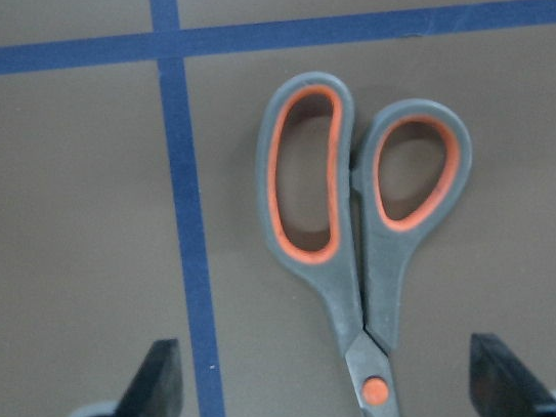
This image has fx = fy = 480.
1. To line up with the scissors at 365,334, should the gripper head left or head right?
Right.
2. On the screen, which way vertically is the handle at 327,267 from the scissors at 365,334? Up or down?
Up.
